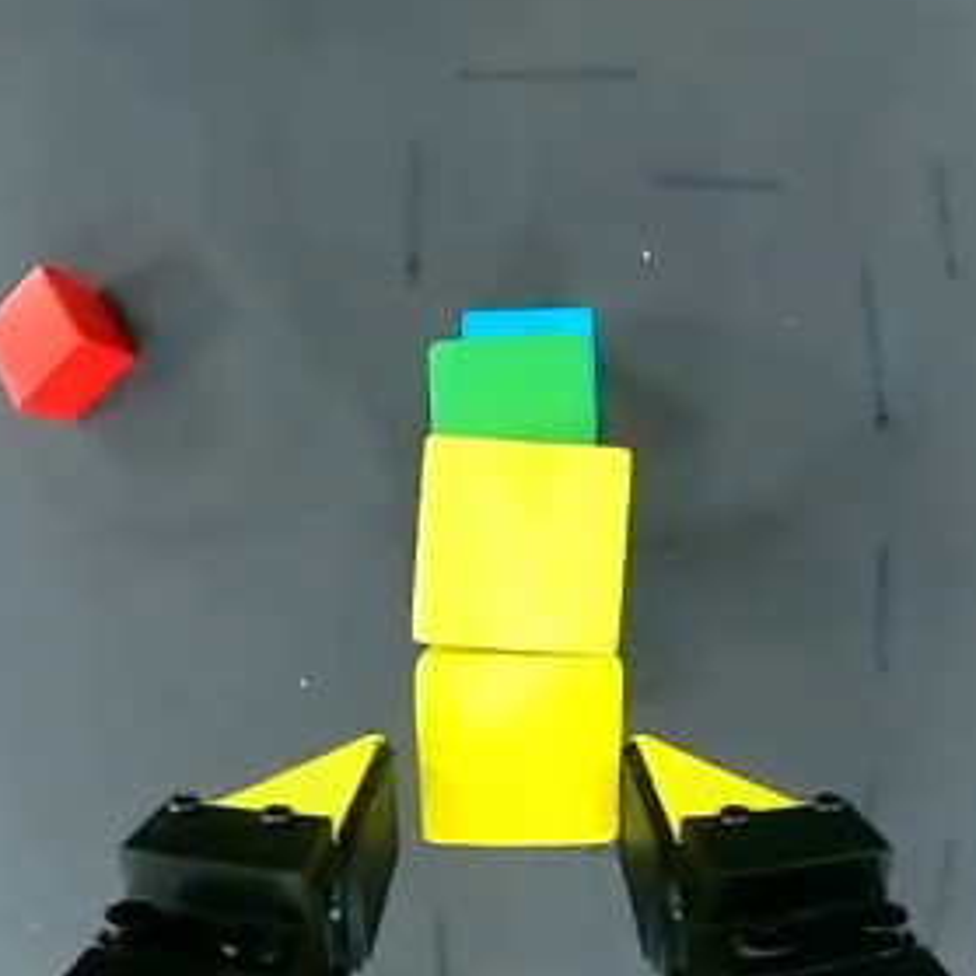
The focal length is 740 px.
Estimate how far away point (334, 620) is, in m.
0.192
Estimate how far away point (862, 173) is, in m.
0.198
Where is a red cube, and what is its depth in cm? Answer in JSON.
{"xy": [57, 344], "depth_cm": 16.5}
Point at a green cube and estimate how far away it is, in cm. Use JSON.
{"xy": [515, 383], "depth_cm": 13.6}
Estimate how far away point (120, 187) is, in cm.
19.8
